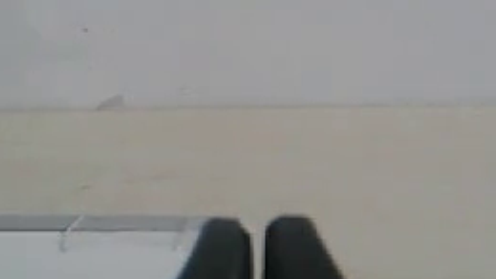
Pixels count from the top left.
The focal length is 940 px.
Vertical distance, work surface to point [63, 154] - 0 mm
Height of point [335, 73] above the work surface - 27 mm
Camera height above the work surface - 290 mm
